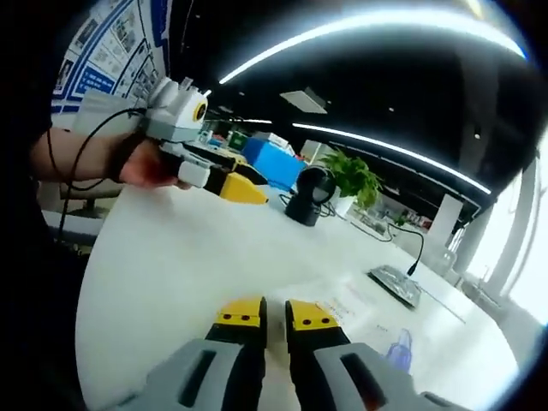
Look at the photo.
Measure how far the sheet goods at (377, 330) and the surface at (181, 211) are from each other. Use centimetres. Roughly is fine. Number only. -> 26
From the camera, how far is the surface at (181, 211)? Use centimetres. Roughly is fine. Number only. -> 20
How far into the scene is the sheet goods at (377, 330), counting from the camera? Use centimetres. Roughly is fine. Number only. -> 14
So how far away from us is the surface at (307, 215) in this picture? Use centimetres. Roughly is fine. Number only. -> 40
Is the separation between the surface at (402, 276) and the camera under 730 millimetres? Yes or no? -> Yes.
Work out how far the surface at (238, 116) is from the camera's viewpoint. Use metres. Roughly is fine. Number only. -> 5.57
